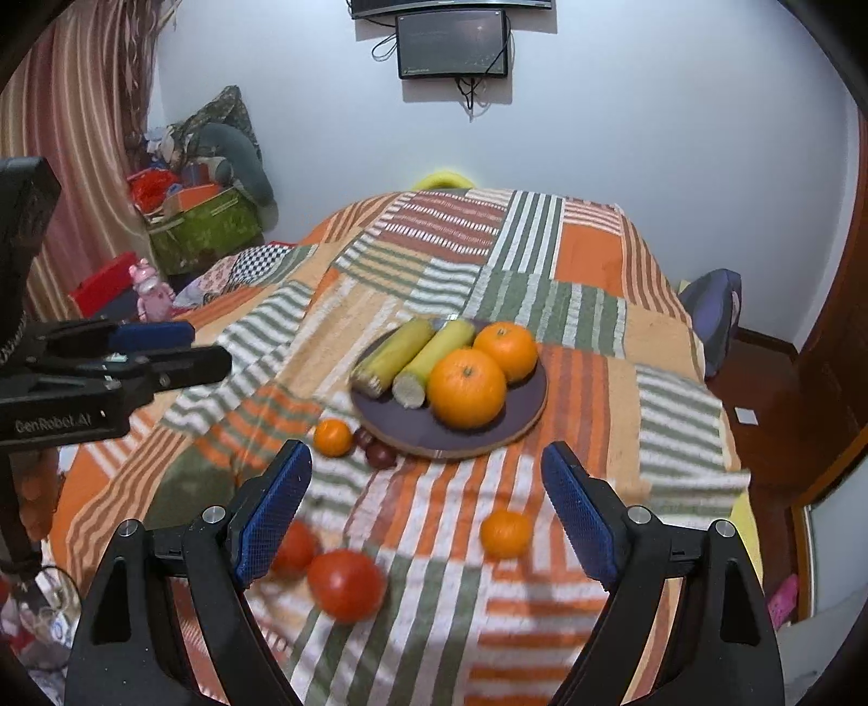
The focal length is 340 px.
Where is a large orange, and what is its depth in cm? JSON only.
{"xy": [465, 390], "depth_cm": 26.1}
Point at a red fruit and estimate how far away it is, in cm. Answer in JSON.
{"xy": [348, 584], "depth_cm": 15.7}
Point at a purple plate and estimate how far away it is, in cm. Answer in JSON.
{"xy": [414, 432], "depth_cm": 28.5}
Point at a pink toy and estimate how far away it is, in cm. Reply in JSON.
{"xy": [155, 295], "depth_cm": 74.1}
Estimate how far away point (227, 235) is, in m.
1.294
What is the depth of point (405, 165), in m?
1.201
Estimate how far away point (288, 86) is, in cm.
100.8
